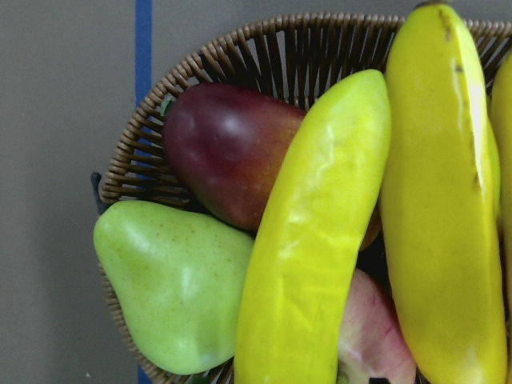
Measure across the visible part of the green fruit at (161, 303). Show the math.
Actual size ≈ 6.9 cm
Endpoints: (151, 361), (178, 209)
Size in the image = √((178 - 151)² + (361 - 209)²) = 154 px
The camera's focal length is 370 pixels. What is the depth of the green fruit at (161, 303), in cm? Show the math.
Depth = focal length · actual size / size in the image = 370 · 6.9 / 154 = 16.6 cm
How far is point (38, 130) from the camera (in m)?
0.231
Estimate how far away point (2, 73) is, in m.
0.226
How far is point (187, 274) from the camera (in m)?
0.161
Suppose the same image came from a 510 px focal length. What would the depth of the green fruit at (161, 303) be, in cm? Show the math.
Depth = focal length · actual size / size in the image = 510 · 6.9 / 154 = 22.9 cm
